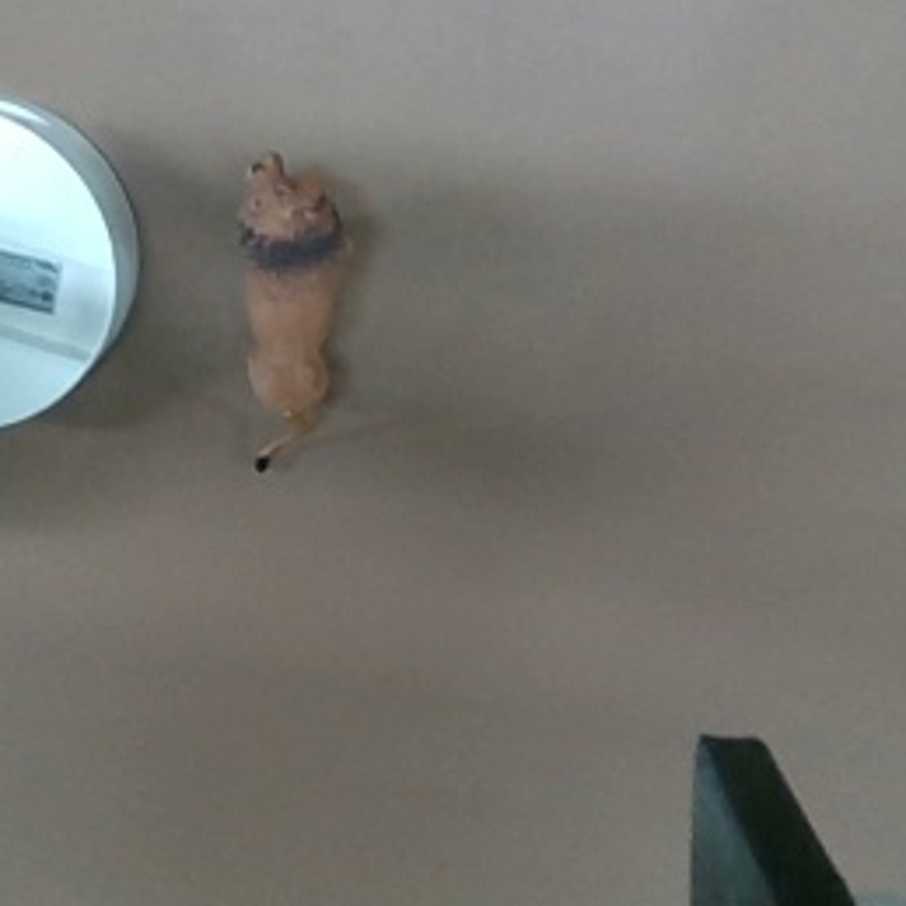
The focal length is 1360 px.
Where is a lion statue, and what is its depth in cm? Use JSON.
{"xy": [285, 299], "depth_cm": 44.7}
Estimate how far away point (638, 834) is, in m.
0.55
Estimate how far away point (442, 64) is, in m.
0.48
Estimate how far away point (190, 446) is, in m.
0.52
